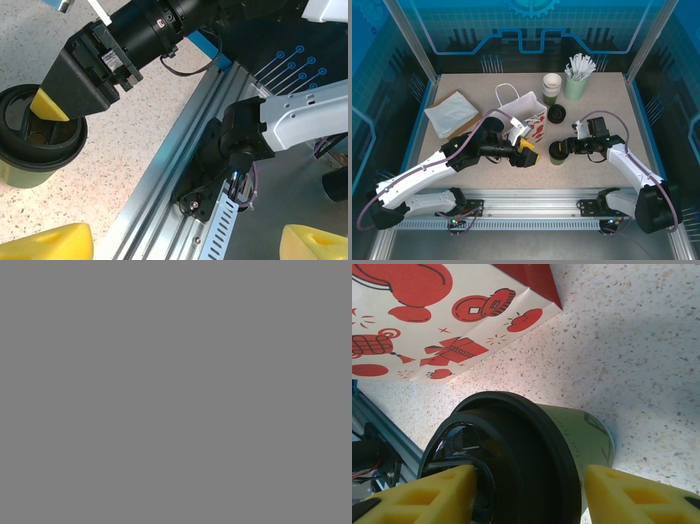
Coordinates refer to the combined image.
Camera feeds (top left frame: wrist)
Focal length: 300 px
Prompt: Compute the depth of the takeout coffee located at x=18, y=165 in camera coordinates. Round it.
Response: 25 cm

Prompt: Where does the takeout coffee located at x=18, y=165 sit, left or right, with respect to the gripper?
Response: left

